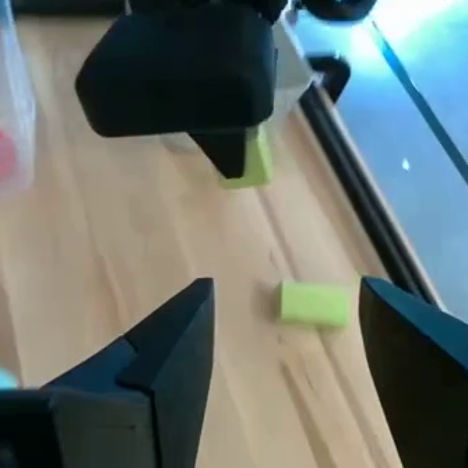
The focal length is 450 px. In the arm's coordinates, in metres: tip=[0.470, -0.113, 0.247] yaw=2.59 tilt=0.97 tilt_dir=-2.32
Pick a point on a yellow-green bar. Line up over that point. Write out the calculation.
Yellow-green bar: at (313, 301)
Where the gripper would land: (166, 436)
Offset right in the image ≈ 0.110 m
Offset up in the image ≈ 0.107 m
Image right, in the arm's axes = (cos(yaw), sin(yaw)) = (cos(2.59), sin(2.59)) = (-0.852, 0.524)
Image up, in the arm's axes = (-sin(yaw), cos(yaw)) = (-0.524, -0.852)
Move = offset right × image right + offset up × image up = 0.110 × (-0.852, 0.524) + 0.107 × (-0.524, -0.852) = (-0.150, -0.034) m
New position = tip + move = (0.470, -0.113) + (-0.150, -0.034) = (0.320, -0.147) m
Length of the move = √((-0.150)² + (-0.034)²) = 0.154 m
Lined up already (within 0.02 m)? 0.154 ≥ 0.02, so no
